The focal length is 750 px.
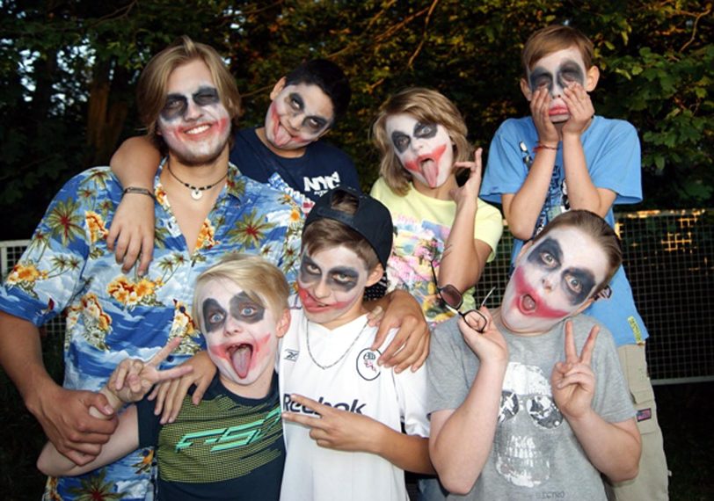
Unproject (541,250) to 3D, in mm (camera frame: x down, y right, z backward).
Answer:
(-1, 569, -2307)

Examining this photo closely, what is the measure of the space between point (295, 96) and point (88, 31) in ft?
12.0

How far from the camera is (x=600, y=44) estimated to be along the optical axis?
5.62 meters

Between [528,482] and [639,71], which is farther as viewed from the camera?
[639,71]

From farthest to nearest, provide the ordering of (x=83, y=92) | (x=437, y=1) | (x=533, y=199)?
(x=83, y=92) > (x=437, y=1) > (x=533, y=199)

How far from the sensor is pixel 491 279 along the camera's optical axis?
6.08 meters

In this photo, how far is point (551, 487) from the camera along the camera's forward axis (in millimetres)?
2180

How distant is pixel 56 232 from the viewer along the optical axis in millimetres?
2293

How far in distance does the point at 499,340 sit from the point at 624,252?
14.7 ft

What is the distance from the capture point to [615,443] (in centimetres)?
215

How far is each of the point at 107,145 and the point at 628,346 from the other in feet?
22.9

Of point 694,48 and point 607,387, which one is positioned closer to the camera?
point 607,387

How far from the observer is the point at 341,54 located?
781 centimetres

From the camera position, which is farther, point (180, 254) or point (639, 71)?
point (639, 71)

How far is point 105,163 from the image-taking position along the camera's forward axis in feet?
26.4

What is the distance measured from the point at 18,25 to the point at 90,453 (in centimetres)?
483

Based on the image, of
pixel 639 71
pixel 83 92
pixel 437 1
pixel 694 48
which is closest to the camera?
pixel 639 71

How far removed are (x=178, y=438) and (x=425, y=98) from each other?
167cm

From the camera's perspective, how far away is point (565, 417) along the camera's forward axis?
221 centimetres

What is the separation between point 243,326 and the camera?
237cm

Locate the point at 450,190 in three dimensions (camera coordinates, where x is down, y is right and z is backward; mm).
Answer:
(-247, 384, -3064)

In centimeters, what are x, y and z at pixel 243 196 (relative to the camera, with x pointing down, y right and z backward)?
(-19, -40, -264)

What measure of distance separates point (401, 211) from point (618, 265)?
37.4 inches
